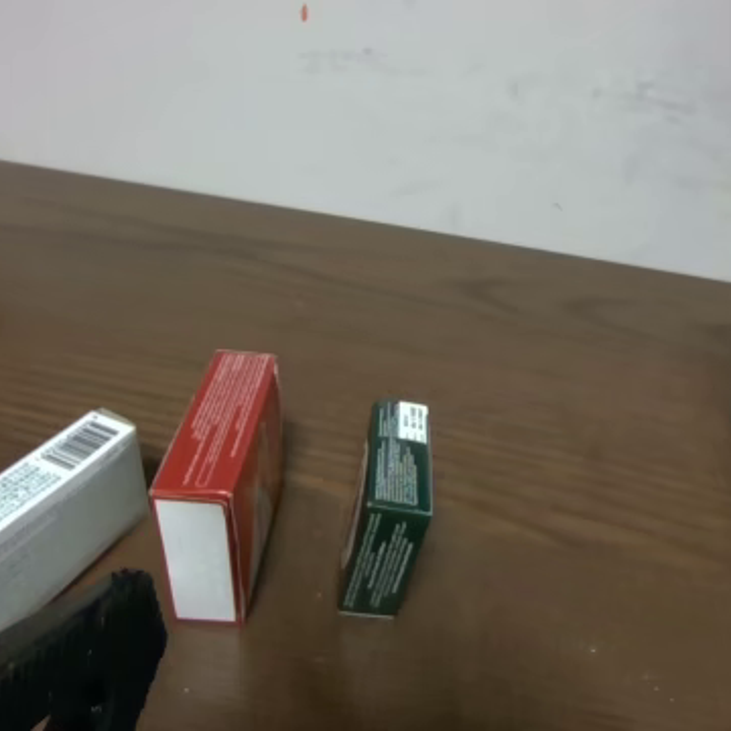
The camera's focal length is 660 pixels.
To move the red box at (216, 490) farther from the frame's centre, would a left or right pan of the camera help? right
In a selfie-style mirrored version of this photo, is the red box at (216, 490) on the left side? no
